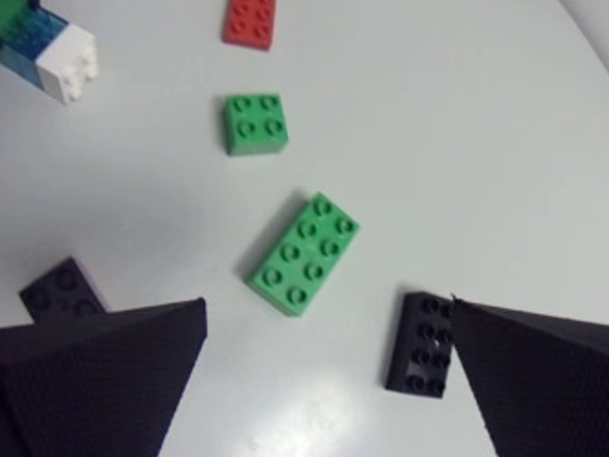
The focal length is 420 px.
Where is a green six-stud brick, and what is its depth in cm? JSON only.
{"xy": [305, 252], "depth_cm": 21.8}
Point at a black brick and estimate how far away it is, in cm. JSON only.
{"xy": [419, 344], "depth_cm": 23.2}
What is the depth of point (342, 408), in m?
0.221
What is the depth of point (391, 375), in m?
0.233
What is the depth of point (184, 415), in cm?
18.5
